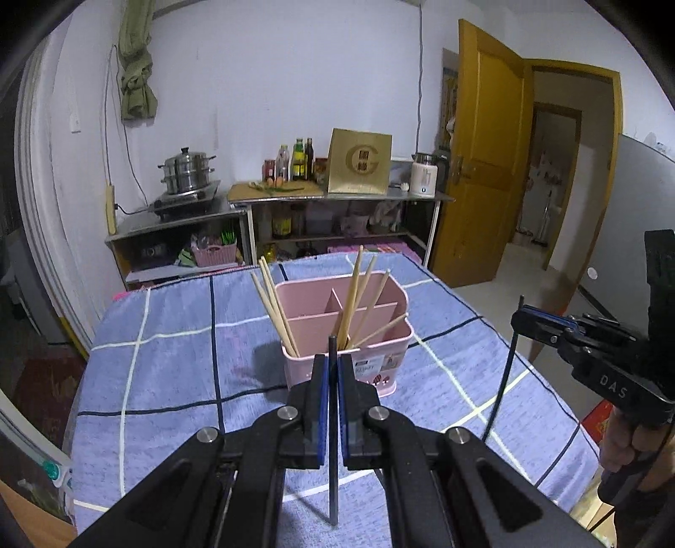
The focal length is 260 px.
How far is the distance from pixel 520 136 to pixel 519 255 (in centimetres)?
173.3

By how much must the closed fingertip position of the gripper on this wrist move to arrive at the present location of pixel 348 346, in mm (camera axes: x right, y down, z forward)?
(15, 24, 158)

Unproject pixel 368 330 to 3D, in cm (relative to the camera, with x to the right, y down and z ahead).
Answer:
(4.1, 4.4, 31.7)

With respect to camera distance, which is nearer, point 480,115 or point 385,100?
point 480,115

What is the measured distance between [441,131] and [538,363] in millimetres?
1667

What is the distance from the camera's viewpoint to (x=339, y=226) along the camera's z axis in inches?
62.87

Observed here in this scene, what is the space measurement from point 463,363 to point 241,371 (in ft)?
1.149

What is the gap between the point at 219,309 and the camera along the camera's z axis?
1.528 feet

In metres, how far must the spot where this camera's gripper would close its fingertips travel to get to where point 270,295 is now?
0.136

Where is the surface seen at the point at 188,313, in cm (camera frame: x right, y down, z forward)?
(-28.5, 3.6, 45.0)

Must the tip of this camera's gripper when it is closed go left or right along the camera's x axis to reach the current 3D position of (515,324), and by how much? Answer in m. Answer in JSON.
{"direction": "right", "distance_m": 0.136}

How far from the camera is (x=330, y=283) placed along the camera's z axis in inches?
12.84

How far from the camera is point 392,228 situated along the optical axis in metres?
1.670

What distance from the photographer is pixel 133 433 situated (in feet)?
0.777

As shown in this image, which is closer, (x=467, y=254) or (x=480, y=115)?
(x=480, y=115)

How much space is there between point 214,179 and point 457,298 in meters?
1.448

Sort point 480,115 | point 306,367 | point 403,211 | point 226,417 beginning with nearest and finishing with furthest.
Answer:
point 306,367 → point 226,417 → point 480,115 → point 403,211

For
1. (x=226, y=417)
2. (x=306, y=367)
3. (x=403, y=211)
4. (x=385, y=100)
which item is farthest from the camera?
(x=403, y=211)

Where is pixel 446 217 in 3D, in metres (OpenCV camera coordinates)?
(0.694, -0.481, 1.449)

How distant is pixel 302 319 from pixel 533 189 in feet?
13.035

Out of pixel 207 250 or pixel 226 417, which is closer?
pixel 226 417

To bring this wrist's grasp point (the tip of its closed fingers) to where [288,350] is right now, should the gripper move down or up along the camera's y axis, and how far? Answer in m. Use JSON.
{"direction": "down", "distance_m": 0.023}

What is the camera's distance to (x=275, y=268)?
1.866 feet

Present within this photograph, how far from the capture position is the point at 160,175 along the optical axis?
3.888 ft

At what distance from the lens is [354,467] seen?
6.8cm

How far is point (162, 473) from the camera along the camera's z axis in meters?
0.048
